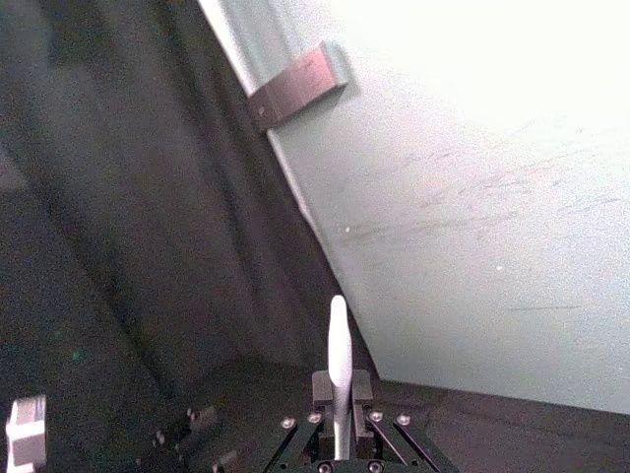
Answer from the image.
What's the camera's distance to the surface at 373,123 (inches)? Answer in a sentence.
The camera sees the surface at 373,123 at a depth of 30.5 in.
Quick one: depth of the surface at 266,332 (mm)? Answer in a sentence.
From where the picture was taken, the surface at 266,332 is about 992 mm away.
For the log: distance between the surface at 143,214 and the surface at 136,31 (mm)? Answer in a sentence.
The segment joining the surface at 143,214 and the surface at 136,31 has a length of 397 mm.
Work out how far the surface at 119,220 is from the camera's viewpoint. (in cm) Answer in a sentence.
Along the camera's viewing axis, the surface at 119,220 is 82.1 cm out.
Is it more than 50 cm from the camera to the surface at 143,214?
yep
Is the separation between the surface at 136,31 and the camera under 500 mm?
nope
